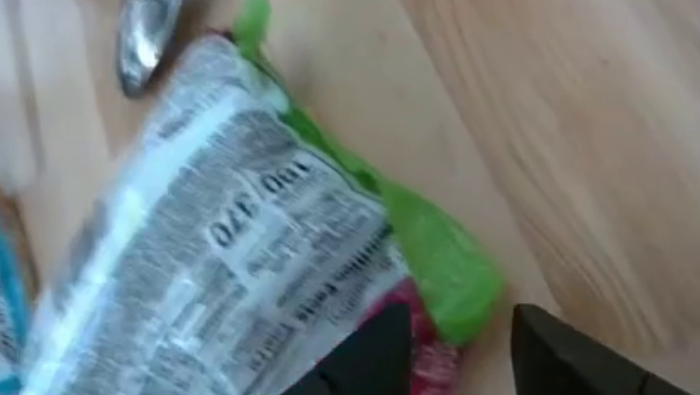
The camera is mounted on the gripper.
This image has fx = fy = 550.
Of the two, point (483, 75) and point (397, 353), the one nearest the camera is point (397, 353).
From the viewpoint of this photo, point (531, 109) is 12 cm away.
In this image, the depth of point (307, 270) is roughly 11 cm.
